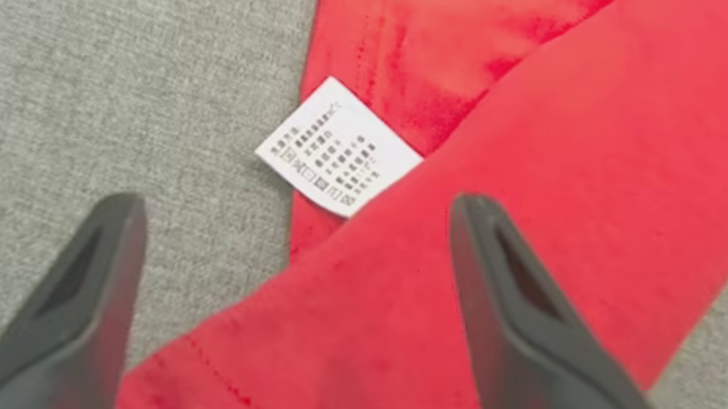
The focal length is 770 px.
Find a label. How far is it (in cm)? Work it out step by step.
Pixel: (340, 156)
Edge pixels: (295, 112), (376, 193)
Span in pixels = √((376 - 295)² + (193 - 112)²) = 115 px
Physical span ≈ 2.5 cm
Depth = focal length × physical span / span in pixels = 770 × 2.5 / 115 = 16.7 cm
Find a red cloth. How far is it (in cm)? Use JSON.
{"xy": [620, 38], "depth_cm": 19.4}
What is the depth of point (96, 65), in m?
0.16
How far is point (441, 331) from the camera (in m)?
0.15
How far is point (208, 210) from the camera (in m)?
0.15
